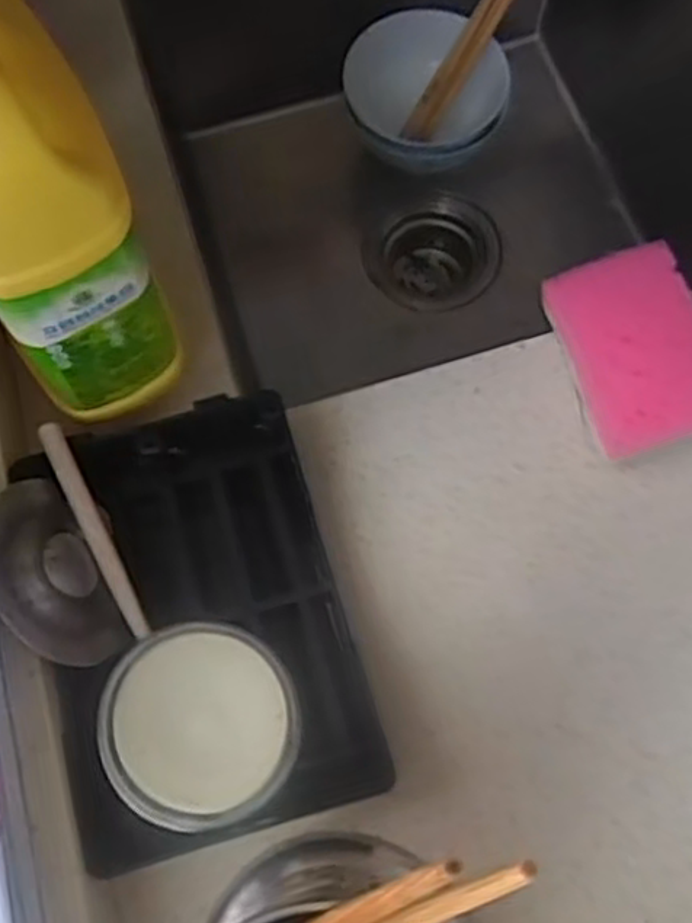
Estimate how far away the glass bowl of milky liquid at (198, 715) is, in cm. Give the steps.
Opposite edges: (198, 621), (198, 833)
True size ≈ 9.3 cm
Apparent size = 833 - 621 = 212 px
Focal length ≈ 950 px
Distance = focal length × true size / apparent size = 950 × 9.3 / 212 = 41.7 cm
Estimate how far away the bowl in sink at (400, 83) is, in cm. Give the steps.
Opposite edges: (342, 88), (511, 88)
True size ≈ 13.6 cm
Apparent size = 511 - 342 = 169 px
Distance = focal length × true size / apparent size = 950 × 13.6 / 169 = 76.4 cm
